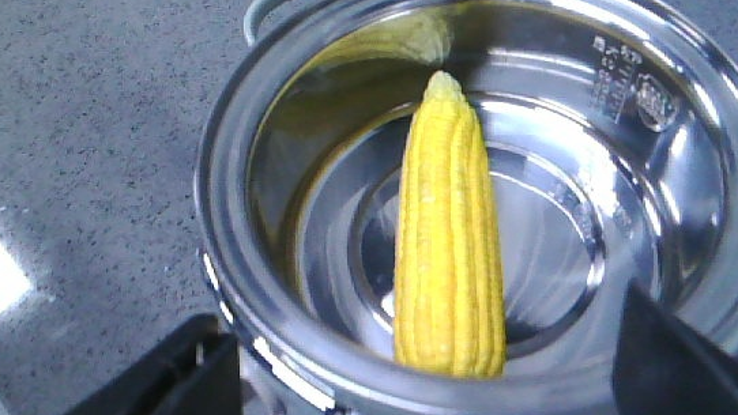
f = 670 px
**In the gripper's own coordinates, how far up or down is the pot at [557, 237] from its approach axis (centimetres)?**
The gripper's vertical error to the pot at [557, 237], expressed in its own frame, is 8.7 centimetres down.

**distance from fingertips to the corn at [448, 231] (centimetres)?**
About 18.4 centimetres.

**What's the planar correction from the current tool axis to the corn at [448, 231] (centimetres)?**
It's 1.3 centimetres to the right and 5.9 centimetres down in the gripper's frame.

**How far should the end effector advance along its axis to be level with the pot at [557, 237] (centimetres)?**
Close to 22.7 centimetres.

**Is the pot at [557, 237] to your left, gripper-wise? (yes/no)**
No.

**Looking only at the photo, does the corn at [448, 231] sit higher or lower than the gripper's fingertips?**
The corn at [448, 231] is higher in the photo.

